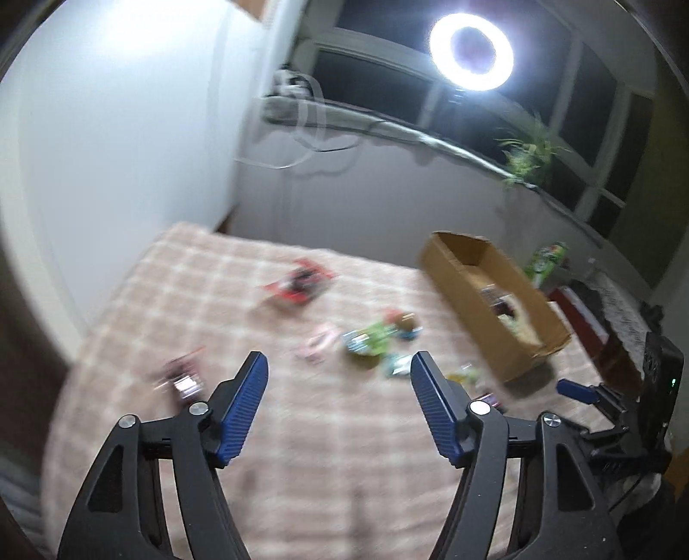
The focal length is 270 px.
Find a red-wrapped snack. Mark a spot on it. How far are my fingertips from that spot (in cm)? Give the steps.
Where the fingertips would meet: pixel (339, 355), depth ≈ 13.1 cm
Red-wrapped snack: pixel (312, 278), depth ≈ 29.0 cm
Forward = object depth - fingertip depth = 29.0 - 13.1 = 15.9 cm
Right of the fingertips ≈ -3.0 cm
Down from the fingertips ≈ -4.3 cm
Distance = √(forward² + right² + down²) = √(15.9² + (-3.0)² + (-4.3)²) = 16.7 cm
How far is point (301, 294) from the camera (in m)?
0.280
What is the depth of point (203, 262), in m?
0.298
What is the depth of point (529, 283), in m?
0.372
